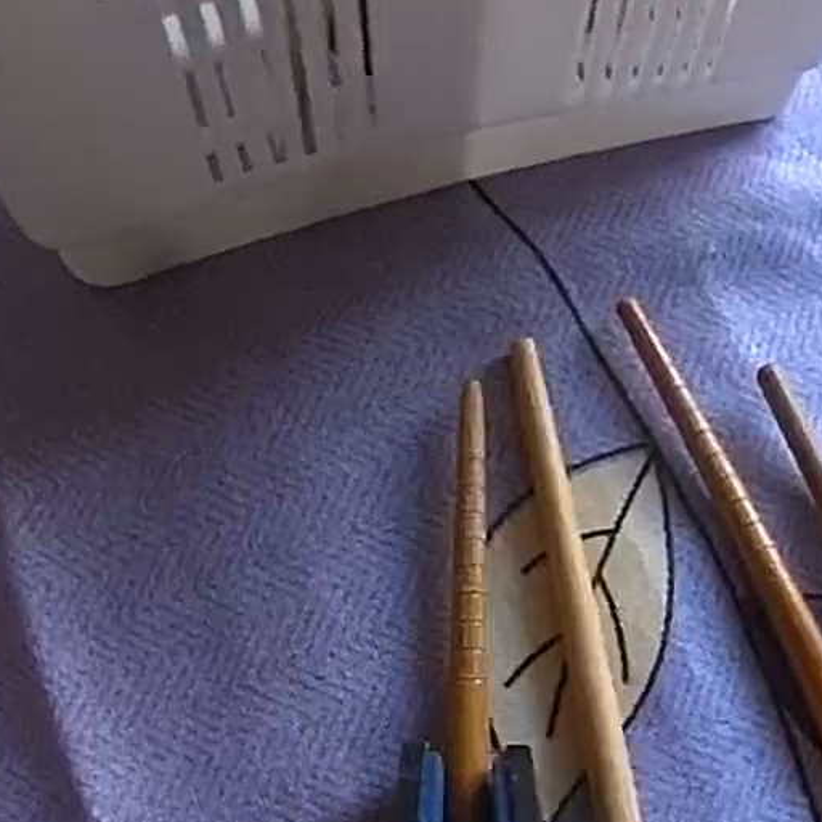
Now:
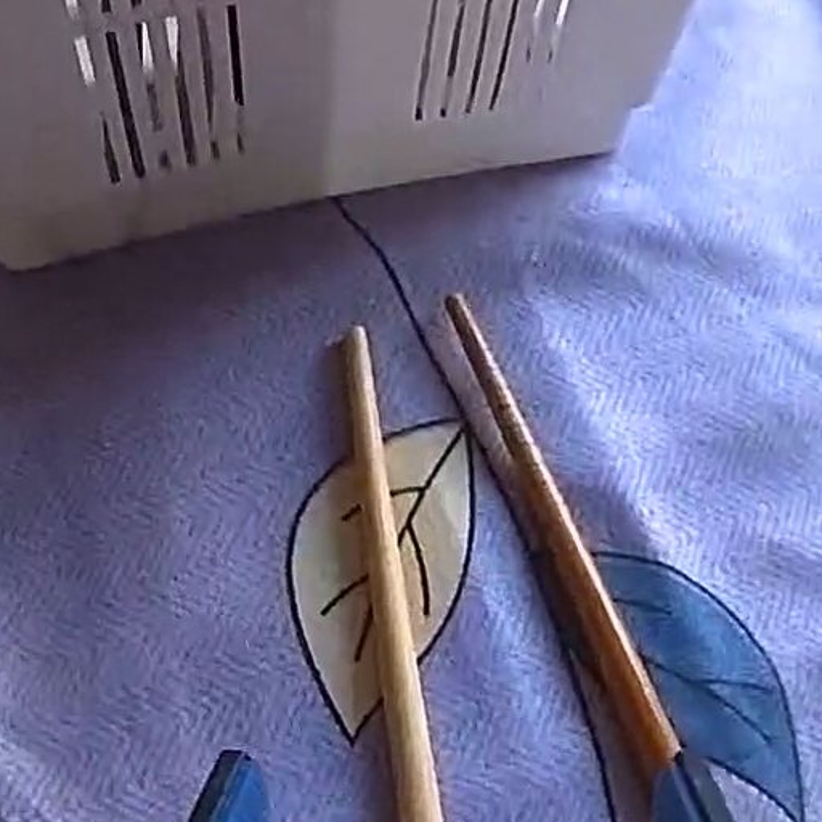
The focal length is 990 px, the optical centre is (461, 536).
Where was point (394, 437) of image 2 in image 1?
[576, 470]
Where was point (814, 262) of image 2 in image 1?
out of view
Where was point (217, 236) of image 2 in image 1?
[341, 235]
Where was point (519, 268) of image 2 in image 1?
[696, 262]
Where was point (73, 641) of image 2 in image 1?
[214, 734]
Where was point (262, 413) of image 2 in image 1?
[416, 448]
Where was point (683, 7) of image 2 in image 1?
out of view
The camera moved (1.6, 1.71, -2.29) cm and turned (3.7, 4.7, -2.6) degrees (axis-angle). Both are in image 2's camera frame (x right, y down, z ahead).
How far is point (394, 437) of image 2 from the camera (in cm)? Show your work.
Same point in image 1: (576, 470)
Lens distortion: small
Corrected for the turn = (576, 470) rotated by (-3.7, -4.7, 2.6) degrees = (496, 538)
Parallax in x = 496 - 394 = 102 px
Pixels from centre = 496 - 461 = 35 px
Depth = (focal length * move right - pixels from centre * move ahead) / parallax = (990 * 1.6 - 35 * (-2.29)) / 102 = (1584 - (-80.15)) / 102 = 1664.15 / 102 = 16.3 cm
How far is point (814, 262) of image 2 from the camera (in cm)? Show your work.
Same point in image 1: out of view, so can't triangulate
Depth: about 19.3 cm
